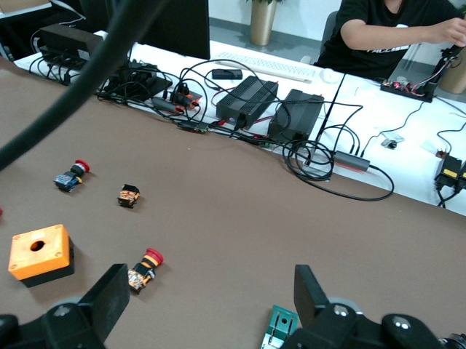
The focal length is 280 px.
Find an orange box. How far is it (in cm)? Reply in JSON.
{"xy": [41, 254], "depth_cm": 46.9}
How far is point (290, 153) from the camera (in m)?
0.792
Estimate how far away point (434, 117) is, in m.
1.039
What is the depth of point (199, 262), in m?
0.552
